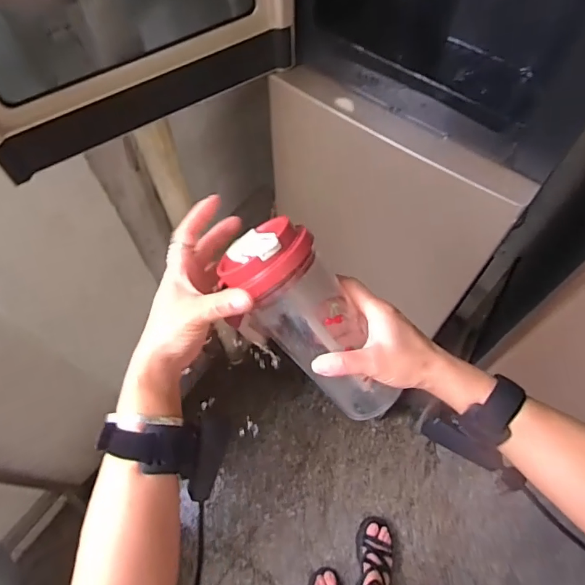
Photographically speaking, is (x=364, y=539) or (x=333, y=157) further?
(x=364, y=539)

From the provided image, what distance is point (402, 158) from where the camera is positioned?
0.589 m

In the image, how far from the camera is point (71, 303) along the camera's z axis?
0.769m

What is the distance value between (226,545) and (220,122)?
1.154 metres

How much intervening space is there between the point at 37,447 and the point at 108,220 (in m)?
0.496

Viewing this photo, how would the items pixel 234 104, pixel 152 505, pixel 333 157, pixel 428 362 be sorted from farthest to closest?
1. pixel 234 104
2. pixel 333 157
3. pixel 428 362
4. pixel 152 505

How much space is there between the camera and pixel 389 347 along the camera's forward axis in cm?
38.2

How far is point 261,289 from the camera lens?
352mm

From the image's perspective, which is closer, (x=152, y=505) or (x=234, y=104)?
(x=152, y=505)

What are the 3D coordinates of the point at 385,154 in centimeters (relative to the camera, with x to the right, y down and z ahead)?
(12.0, -17.7, 59.1)

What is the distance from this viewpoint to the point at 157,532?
338mm

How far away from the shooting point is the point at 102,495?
13.40 inches

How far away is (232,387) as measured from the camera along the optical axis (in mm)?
1506

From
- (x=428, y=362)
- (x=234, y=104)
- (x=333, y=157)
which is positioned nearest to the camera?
(x=428, y=362)

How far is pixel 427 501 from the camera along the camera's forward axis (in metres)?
1.403

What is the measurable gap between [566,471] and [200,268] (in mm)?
329

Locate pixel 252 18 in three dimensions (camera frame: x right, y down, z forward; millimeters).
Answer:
(-46, -320, 537)

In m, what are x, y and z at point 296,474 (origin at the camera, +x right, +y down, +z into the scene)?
(0.012, 0.562, 1.417)

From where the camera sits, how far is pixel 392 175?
0.613m

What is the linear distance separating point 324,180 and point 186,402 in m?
1.059

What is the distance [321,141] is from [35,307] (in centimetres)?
50.7

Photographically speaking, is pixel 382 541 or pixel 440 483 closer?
pixel 382 541

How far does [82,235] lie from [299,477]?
1009 millimetres
